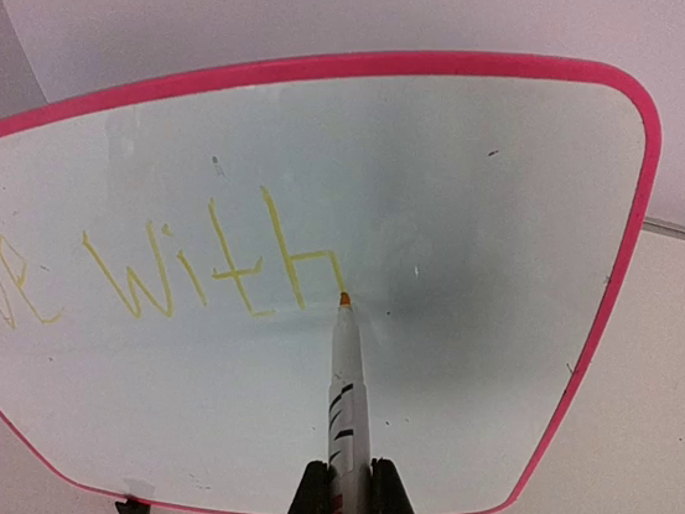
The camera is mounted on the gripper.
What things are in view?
whiteboard, marker, black gripper, wall

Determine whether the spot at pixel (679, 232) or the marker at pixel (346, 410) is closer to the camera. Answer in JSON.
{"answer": "marker at pixel (346, 410)"}

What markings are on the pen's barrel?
black marks

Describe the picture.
A black gripper holds a white marker with an orange tip against a pink-edged whiteboard, where yellow writing includes the word "with".

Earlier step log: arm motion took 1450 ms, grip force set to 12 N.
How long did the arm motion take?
1450 ms

